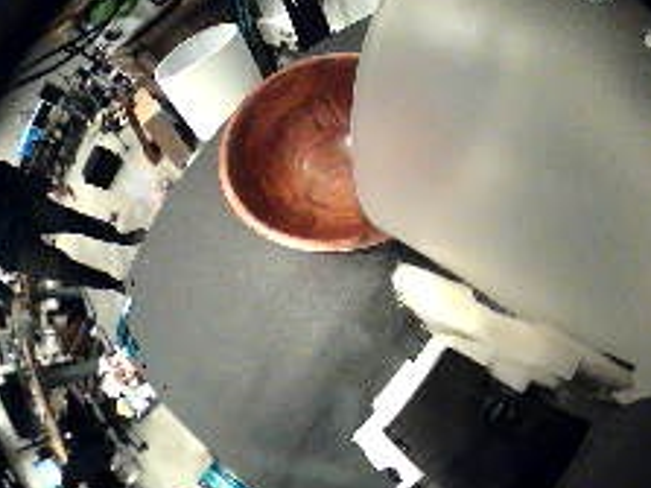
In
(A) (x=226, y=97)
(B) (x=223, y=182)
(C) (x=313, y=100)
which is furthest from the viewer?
(A) (x=226, y=97)

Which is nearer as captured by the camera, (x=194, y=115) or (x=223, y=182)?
(x=223, y=182)

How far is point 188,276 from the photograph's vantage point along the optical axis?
0.276 metres

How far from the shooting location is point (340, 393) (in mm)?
208

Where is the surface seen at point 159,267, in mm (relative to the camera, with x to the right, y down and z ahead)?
(-244, 25, 291)

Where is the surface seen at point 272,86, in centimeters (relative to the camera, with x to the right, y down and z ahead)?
(-5.2, -14.6, 18.9)

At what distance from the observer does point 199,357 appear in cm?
25.1

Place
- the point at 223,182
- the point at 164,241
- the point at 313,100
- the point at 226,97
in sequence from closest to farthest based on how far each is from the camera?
the point at 223,182 → the point at 313,100 → the point at 164,241 → the point at 226,97

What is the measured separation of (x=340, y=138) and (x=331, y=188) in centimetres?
6.0

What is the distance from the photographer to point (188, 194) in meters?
0.303

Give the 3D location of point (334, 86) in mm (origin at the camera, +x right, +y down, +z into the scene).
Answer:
(4, -162, 209)

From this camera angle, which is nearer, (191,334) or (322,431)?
(322,431)

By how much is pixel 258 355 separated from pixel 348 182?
0.699ft

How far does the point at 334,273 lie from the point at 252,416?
0.671ft

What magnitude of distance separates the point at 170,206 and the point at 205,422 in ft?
1.017

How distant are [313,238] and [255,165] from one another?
4.29 inches

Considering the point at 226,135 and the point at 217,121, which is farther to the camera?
the point at 217,121

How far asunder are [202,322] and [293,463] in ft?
0.693

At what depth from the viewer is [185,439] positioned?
1.232 metres

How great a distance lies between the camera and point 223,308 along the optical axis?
25.6 cm

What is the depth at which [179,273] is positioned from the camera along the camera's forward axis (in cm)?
28.0

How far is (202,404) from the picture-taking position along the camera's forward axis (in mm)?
239

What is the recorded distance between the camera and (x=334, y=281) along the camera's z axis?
234 mm
